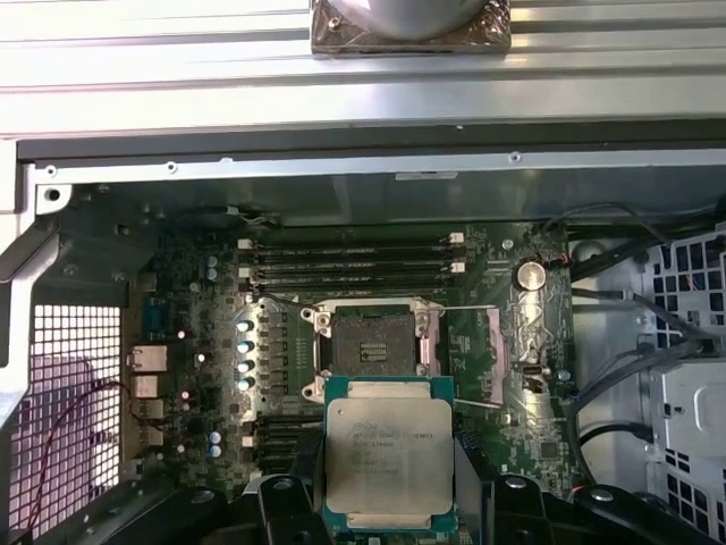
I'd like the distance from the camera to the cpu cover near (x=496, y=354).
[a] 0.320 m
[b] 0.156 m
a
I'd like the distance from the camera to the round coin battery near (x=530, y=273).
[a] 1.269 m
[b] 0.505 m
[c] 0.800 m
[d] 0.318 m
d
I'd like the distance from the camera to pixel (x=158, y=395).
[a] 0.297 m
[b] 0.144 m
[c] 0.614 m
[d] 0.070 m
a
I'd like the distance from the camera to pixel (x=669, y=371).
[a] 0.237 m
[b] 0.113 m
a
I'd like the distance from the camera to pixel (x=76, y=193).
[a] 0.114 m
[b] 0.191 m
b
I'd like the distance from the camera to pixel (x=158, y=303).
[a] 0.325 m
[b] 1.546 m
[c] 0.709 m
a
